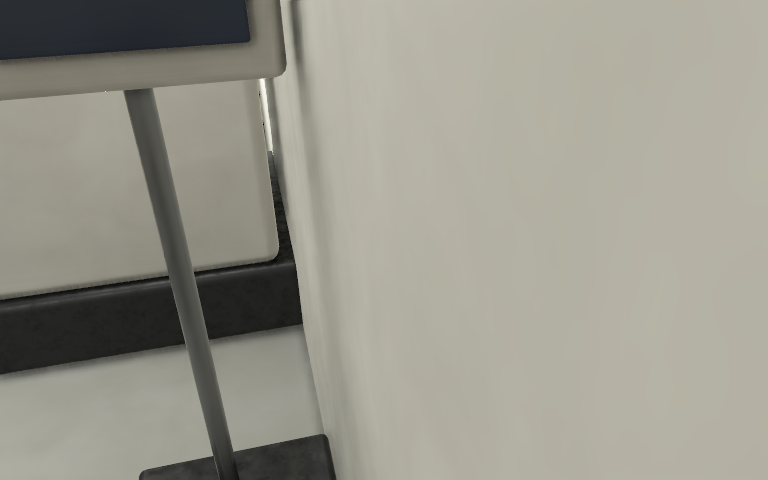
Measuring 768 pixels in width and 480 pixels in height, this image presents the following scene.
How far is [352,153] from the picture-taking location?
53.7cm

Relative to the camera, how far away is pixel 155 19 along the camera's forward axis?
2.661ft

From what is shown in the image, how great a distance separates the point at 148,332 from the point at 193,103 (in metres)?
0.860

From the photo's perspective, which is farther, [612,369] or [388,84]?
[388,84]

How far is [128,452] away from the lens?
1764mm

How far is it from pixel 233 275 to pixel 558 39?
80.17 inches

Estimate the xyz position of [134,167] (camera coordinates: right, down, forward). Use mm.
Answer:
(-791, -230, 1855)

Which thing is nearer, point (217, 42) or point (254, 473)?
point (217, 42)

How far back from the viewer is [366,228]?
51.9cm

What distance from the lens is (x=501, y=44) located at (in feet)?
0.651

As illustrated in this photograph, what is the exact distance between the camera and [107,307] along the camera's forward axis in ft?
6.665

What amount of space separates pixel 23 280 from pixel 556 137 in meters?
2.176

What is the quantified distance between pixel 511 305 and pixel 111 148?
1.848 meters

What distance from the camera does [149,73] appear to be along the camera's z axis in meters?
0.853

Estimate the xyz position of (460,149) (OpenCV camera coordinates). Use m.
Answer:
(0.033, -0.039, 0.253)

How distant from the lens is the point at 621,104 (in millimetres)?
139

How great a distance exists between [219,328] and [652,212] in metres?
2.182

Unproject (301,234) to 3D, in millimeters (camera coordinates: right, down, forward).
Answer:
(-215, -14, 1525)

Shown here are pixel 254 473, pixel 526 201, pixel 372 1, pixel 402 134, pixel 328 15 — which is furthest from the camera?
pixel 254 473

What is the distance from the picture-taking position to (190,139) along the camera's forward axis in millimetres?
1855

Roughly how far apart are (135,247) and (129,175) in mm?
262

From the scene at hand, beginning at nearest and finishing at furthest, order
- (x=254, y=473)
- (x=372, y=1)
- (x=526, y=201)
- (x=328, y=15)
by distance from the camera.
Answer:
1. (x=526, y=201)
2. (x=372, y=1)
3. (x=328, y=15)
4. (x=254, y=473)

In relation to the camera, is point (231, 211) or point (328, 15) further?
point (231, 211)
